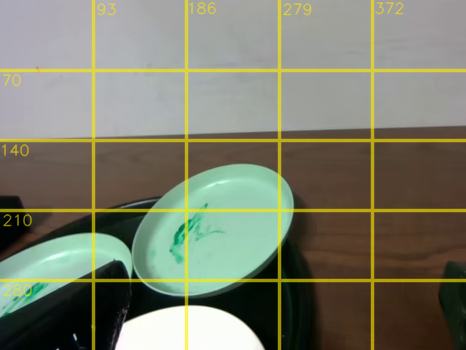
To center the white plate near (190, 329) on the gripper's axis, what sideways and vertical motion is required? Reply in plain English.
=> Along its own axes, the gripper should go toward the white plate near (190, 329) by 2.9 in left and 5.9 in down.
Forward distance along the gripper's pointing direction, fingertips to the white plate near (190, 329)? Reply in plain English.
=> The approach-axis offset between the TCP and the white plate near (190, 329) is 4.2 in.
